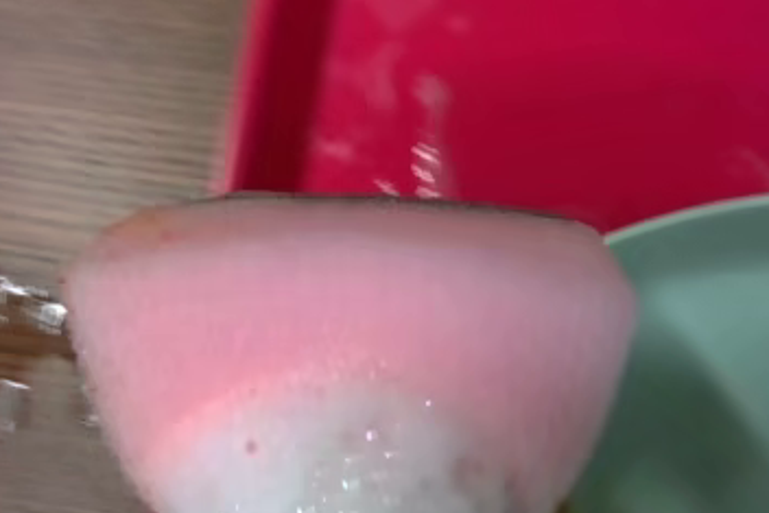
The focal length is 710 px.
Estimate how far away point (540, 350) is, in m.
0.08
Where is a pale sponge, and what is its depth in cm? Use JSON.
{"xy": [352, 354], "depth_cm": 7.7}
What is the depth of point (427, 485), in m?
0.07
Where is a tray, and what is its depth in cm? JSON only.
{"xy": [610, 62], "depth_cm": 14.8}
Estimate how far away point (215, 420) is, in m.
0.08
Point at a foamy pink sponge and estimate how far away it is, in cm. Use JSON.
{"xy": [250, 300], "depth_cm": 7.9}
